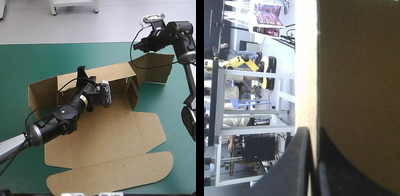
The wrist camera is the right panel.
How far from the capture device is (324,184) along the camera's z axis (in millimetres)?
65

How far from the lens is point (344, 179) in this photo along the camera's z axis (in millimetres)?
68

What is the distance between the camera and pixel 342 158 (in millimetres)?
83

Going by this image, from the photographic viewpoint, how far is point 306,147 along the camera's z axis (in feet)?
0.307

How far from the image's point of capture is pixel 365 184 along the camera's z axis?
6.4cm

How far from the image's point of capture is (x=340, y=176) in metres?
0.070

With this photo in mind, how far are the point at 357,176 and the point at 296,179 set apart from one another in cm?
2.0

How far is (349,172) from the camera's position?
7.2cm

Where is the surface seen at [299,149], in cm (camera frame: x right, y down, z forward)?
(-0.1, 2.3, 9.0)

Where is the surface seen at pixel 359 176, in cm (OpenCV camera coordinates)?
(1.9, 2.7, 6.9)

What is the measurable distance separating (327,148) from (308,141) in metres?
0.014

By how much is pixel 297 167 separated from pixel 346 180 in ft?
0.063

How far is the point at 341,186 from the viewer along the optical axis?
2.49 inches

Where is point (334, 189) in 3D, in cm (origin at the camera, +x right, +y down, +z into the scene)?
(1.0, 2.7, 6.2)

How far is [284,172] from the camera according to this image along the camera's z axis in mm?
74
